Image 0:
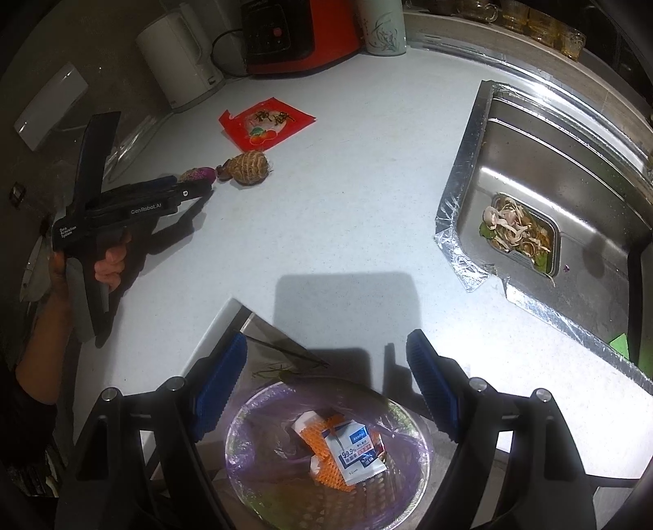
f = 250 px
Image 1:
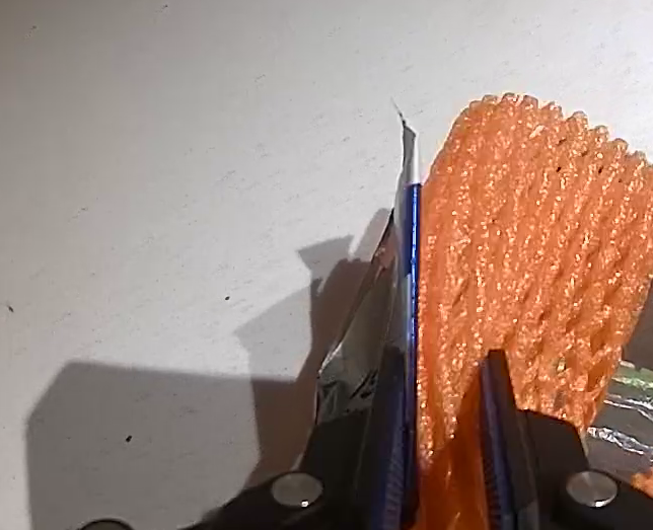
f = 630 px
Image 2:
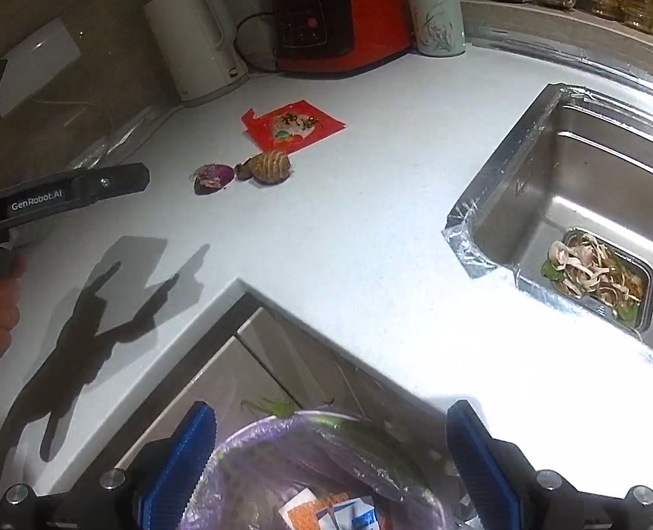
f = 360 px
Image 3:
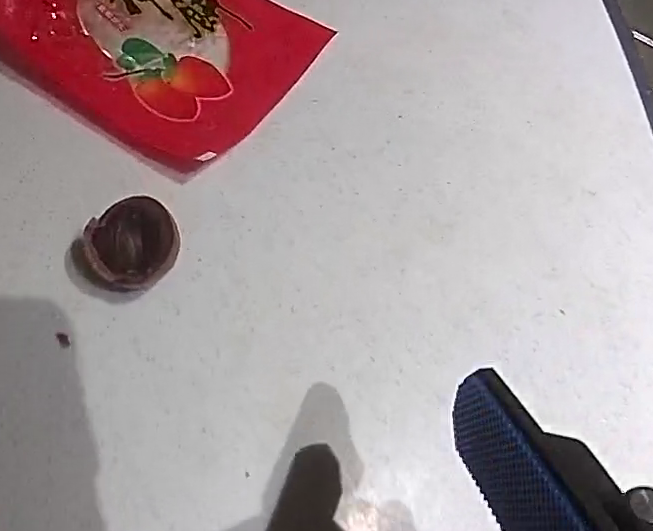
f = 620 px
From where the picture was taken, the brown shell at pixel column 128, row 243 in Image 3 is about 15.0 cm away.
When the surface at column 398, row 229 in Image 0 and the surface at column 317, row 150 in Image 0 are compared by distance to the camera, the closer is the surface at column 398, row 229 in Image 0.
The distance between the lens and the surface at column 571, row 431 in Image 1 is 9.0 cm.
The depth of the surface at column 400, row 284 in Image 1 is 11.5 cm.
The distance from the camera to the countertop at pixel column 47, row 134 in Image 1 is 25.6 cm.
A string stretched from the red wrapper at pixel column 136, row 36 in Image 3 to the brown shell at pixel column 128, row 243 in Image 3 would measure 8.4 cm.
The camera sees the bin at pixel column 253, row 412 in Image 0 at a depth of 28.6 cm.
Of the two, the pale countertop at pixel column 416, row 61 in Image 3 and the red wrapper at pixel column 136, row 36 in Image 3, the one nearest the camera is the red wrapper.
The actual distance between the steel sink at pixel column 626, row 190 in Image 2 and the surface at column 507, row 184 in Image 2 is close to 29.8 cm.
